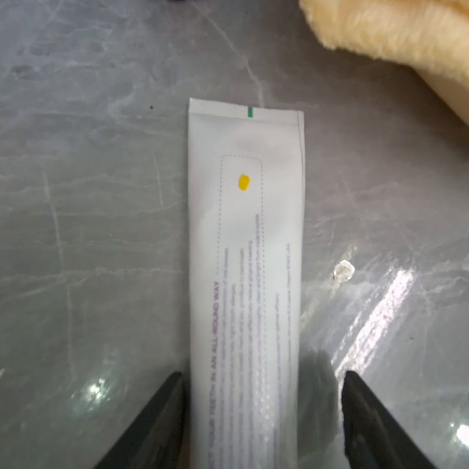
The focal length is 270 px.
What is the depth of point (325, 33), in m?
0.085
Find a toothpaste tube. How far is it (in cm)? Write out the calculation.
Location: (246, 266)
Edges: (189, 289), (300, 289)
Apparent size = 300 − 189 = 111 px
Physical size ≈ 4.2 cm
Depth = focal length × physical size / apparent size = 270 × 4.2 / 111 = 10.2 cm
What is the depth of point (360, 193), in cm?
11.8
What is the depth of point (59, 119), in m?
0.112
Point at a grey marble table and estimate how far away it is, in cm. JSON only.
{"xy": [10, 246], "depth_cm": 10.1}
